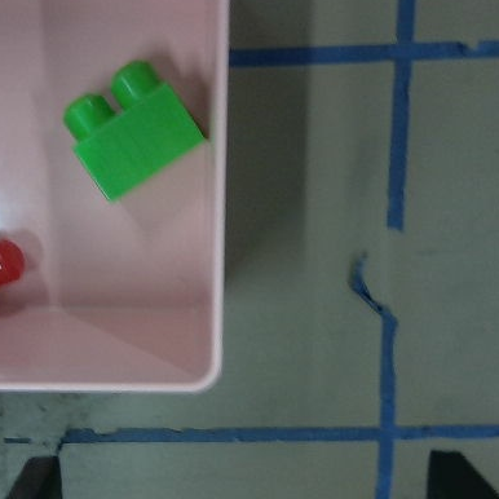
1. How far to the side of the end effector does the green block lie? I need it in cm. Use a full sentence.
The off-center distance of the green block from the gripper centerline is 5 cm to the left.
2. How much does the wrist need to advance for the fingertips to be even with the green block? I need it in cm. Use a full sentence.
The green block lies ahead of the gripper tips, along the gripper axis, by 18 cm.
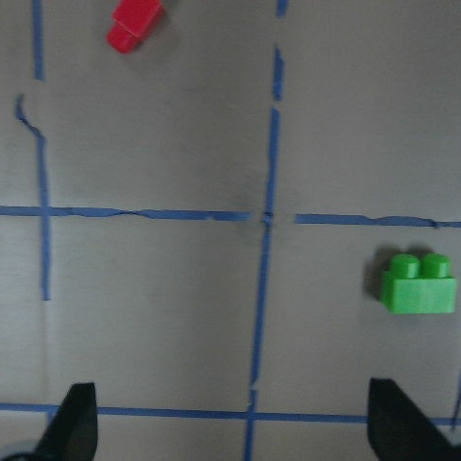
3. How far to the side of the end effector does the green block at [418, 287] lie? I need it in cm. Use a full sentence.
The off-center distance of the green block at [418, 287] from the gripper centerline is 21 cm to the right.
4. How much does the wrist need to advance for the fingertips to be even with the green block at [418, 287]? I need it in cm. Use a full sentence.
The green block at [418, 287] lies ahead of the gripper tips, along the gripper axis, by 29 cm.
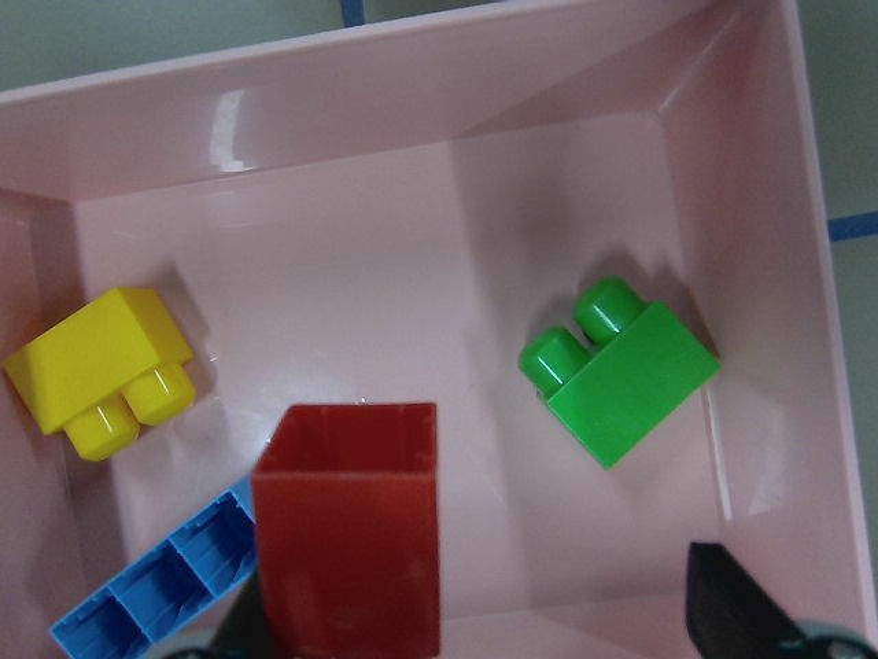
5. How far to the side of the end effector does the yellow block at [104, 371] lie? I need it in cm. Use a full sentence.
The off-center distance of the yellow block at [104, 371] from the gripper centerline is 16 cm to the left.
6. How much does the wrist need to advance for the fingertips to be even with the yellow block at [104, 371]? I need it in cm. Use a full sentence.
The yellow block at [104, 371] lies ahead of the gripper tips, along the gripper axis, by 11 cm.
